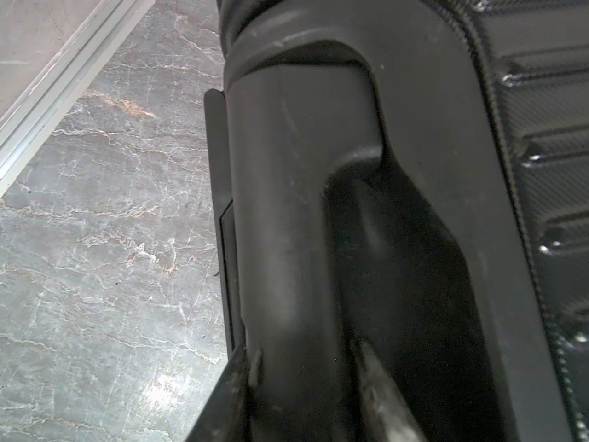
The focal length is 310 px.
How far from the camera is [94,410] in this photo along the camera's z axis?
0.869 ft

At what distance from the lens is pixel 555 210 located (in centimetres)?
7.7

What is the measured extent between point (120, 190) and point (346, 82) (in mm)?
270

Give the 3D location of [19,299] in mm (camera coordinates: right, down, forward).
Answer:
(-227, 60, 270)

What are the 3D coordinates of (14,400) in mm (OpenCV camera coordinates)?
(-218, 129, 262)

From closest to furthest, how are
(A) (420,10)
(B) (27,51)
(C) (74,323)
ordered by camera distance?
(A) (420,10), (C) (74,323), (B) (27,51)

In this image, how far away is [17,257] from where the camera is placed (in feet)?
0.90

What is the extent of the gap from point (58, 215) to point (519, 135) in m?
0.33

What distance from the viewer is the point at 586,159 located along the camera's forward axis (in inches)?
3.05

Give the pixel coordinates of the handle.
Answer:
(296, 210)

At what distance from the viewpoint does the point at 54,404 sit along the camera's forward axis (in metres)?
0.26

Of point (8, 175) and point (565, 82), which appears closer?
point (565, 82)

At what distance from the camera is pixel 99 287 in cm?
27.5

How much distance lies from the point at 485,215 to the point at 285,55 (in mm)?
62

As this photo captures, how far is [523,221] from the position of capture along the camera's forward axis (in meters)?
0.08

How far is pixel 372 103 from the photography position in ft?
0.25

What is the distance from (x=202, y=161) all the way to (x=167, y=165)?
0.106 feet

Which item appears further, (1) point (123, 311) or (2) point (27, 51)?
(2) point (27, 51)
